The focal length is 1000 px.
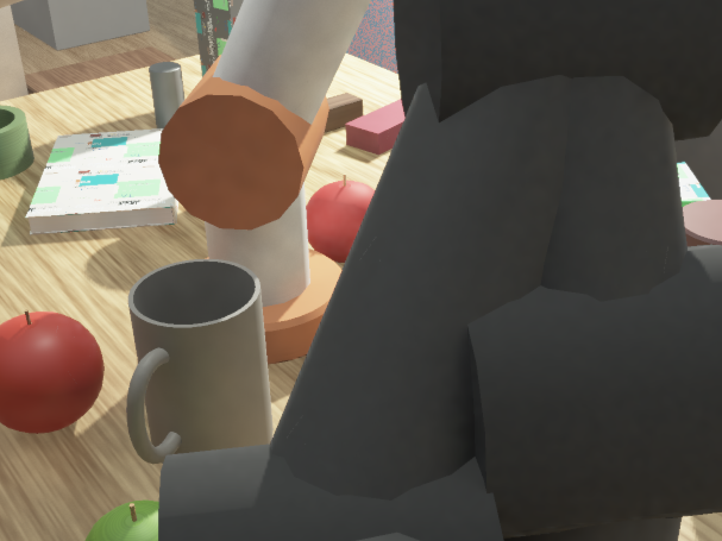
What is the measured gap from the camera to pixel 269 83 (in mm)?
634

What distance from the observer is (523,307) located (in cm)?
35.5

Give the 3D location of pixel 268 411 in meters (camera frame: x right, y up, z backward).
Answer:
(-0.059, -0.090, -0.635)

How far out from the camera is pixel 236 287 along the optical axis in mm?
633

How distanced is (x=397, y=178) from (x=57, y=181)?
663 millimetres

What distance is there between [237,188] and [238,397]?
0.467ft

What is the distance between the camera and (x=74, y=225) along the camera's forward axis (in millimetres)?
906

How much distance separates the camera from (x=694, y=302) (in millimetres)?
358

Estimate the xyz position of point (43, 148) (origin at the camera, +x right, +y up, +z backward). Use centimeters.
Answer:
(-34.3, 13.2, -107.9)

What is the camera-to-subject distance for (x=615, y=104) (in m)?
0.36

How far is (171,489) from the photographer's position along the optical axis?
0.35 metres

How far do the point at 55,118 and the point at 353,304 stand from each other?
0.89 m

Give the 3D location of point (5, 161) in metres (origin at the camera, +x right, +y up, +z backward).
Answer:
(-0.358, 0.110, -1.005)

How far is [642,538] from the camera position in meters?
0.39

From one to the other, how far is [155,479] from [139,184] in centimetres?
40.0

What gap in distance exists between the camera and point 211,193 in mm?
662

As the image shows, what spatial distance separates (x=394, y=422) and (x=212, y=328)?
0.24m
